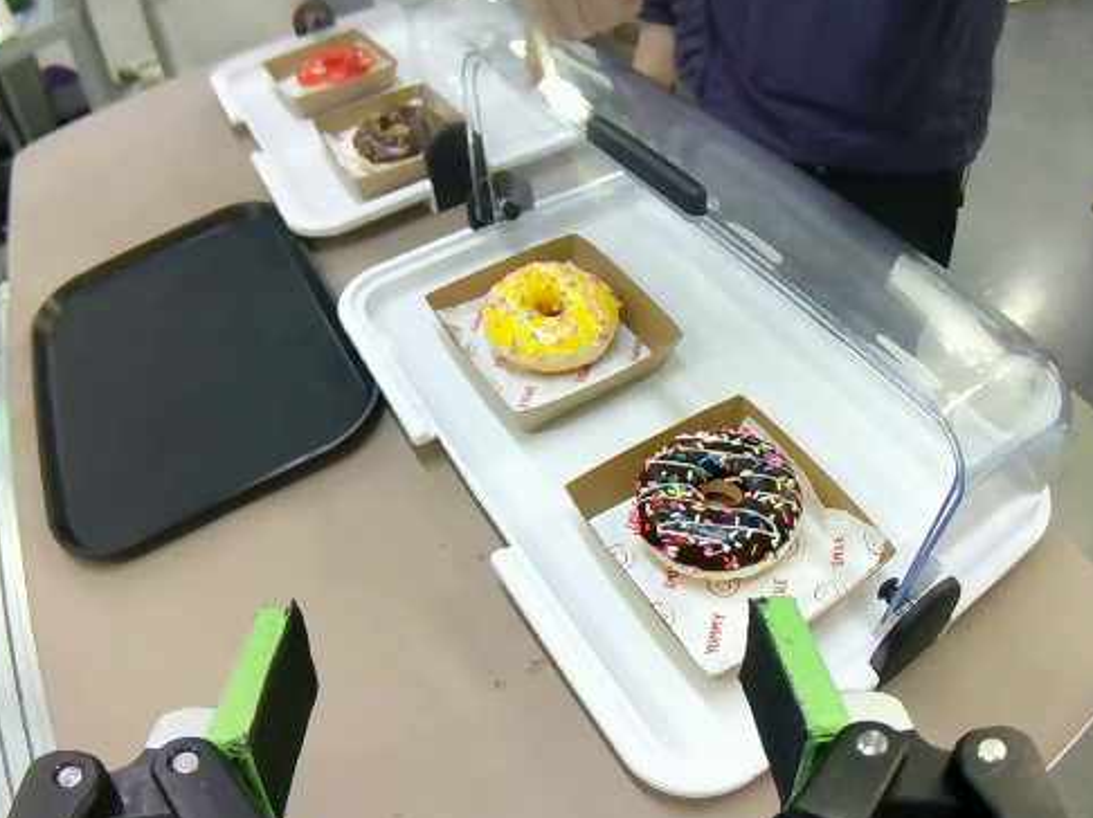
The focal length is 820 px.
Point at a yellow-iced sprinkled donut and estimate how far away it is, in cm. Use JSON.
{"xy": [549, 313], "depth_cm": 55.5}
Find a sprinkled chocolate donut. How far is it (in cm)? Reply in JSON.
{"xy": [705, 535], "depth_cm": 42.9}
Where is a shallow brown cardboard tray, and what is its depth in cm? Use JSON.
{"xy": [655, 329], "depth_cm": 54.9}
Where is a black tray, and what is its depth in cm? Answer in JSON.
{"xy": [201, 374], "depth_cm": 59.7}
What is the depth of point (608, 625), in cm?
42.9
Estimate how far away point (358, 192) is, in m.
0.718
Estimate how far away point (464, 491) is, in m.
0.514
